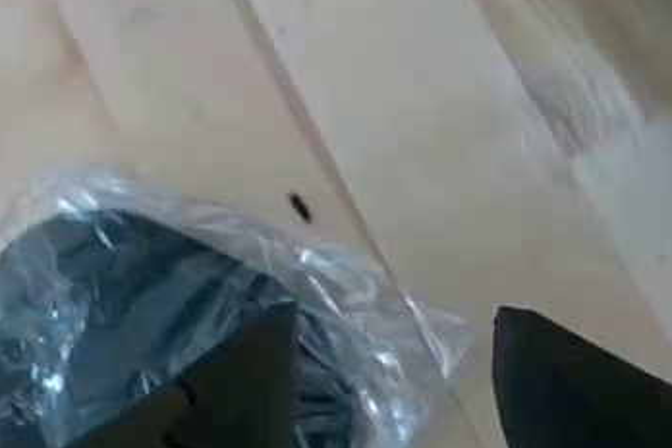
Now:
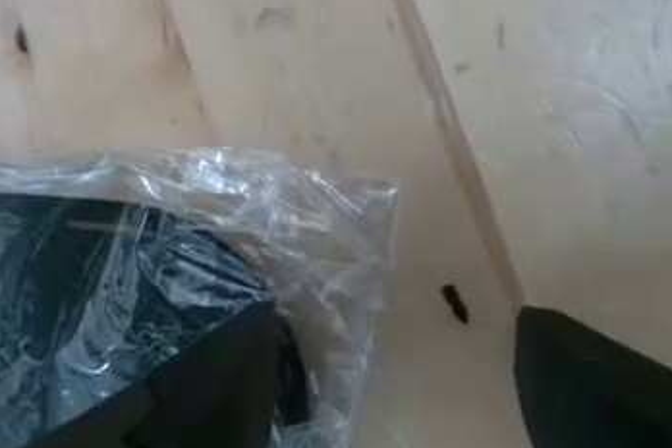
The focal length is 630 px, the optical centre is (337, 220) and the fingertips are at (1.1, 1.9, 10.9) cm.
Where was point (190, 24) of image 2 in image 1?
[81, 29]
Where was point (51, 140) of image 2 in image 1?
out of view
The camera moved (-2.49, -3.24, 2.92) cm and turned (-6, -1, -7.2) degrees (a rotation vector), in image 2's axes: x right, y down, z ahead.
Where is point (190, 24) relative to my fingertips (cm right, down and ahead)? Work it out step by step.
In image 1: (81, 29)
Lens distortion: small
With the camera's turn undone = (81, 29) rotated by (6, 1, 7.2) degrees = (114, -75)
Disparity in y = -75 − 24 = -99 px
Pixels from centre = -75 − 220 = -295 px
Depth = (focal length × move down − pixels from centre × move ahead) ÷ disparity = (630 × (-3.24) − (-295) × 2.92) ÷ (-99) = (-2041.2 − (-861.4)) ÷ (-99) = -1179.8 ÷ (-99) = 11.9 cm
Right of the camera = (x − centre x) × depth ÷ focal length = (190 − 337) × 11.9 ÷ 630 = -2.8 cm
Down from the camera = (y − centre y) × depth ÷ focal length = (24 − 220) × 11.9 ÷ 630 = -3.7 cm
From the fingertips = (right, down, depth) − fingertips = (-2.8, -3.7, 11.9) − (1.1, 1.9, 10.9) = (-3.9, -5.6, 1.0) cm
Between the fingers? no
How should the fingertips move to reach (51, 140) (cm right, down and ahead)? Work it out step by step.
In image 1: out of view, so can't triangulate
Estimated depth ≈ 12.7 cm
Right of the camera = (x − centre x) × depth ÷ focal length = (51 − 337) × 12.7 ÷ 630 = -5.8 cm
Down from the camera = (y − centre y) × depth ÷ focal length = (140 − 220) × 12.7 ÷ 630 = -1.6 cm
From the fingertips = (right, down, depth) − fingertips = (-5.8, -1.6, 12.7) − (1.1, 1.9, 10.9) = (-6.9, -3.5, 1.8) cm
Between the fingers? no
